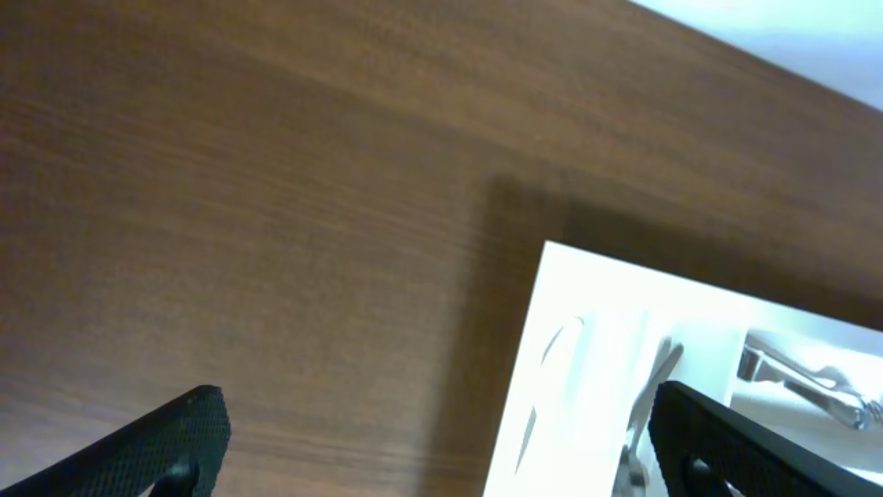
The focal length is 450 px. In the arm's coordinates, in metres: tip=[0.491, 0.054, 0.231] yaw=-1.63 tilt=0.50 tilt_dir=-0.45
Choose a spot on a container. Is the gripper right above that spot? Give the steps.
Container: at (580, 373)
Going straight down, the gripper lands at: (376, 294)
Offset right in the picture: about 0.163 m
Offset up in the picture: about -0.064 m
Picture right, in the arm's axes = (cos(yaw), sin(yaw)) = (cos(-1.63), sin(-1.63)) = (-0.059, -0.998)
Picture up, in the arm's axes = (-sin(yaw), cos(yaw)) = (0.998, -0.059)
Move = offset right * picture right + offset up * picture up = 0.163 * (-0.059, -0.998) + (-0.064) * (0.998, -0.059) = (-0.073, -0.159) m
Goal = tip + move = (0.491, 0.054) + (-0.073, -0.159) = (0.418, -0.105) m
Distance to move = sqrt((-0.073)^2 + (-0.159)^2) = 0.175 m
Lined up (within 0.02 m)? 0.175 >= 0.02, so no
